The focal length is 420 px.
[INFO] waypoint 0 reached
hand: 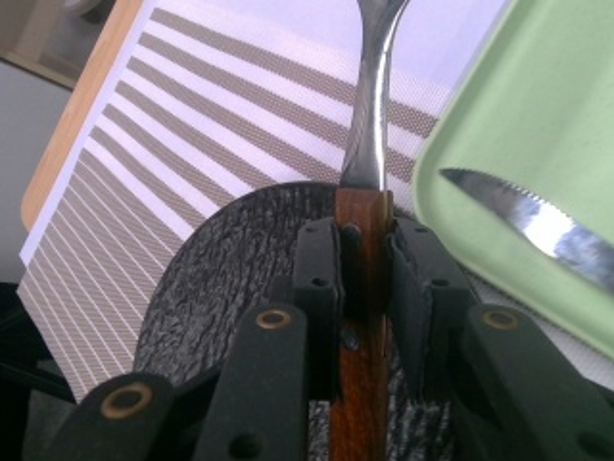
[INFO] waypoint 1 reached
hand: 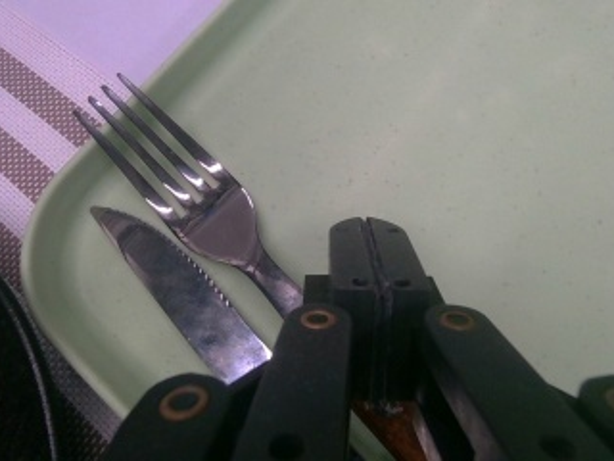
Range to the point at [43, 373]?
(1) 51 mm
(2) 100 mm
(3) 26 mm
(2)
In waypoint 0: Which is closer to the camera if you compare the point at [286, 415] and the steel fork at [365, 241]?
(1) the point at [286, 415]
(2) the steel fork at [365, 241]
(1)
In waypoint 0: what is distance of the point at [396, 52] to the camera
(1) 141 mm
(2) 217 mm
(2)
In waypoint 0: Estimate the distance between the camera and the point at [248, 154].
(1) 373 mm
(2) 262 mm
(2)
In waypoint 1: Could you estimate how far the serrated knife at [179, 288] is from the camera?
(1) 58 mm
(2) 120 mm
(2)
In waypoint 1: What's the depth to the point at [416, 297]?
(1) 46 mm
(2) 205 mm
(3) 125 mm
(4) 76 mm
(4)
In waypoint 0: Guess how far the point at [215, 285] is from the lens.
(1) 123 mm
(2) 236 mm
(2)
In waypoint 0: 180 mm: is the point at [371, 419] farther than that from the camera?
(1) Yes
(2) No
(2)
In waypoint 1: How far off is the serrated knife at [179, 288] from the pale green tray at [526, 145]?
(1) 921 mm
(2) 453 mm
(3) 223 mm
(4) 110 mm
(4)
